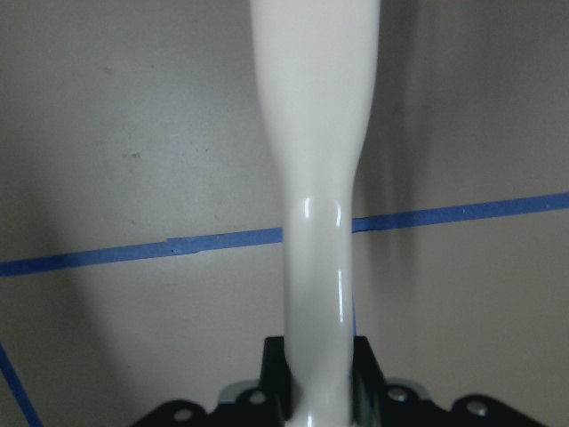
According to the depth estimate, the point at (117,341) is 11 inches from the camera.
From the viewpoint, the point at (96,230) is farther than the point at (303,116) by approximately 4 inches.
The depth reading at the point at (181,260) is 10 inches.
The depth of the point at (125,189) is 9 inches.
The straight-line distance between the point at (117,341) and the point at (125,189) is 4 inches.
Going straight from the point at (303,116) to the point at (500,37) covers 5 inches.
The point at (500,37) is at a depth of 8 inches.
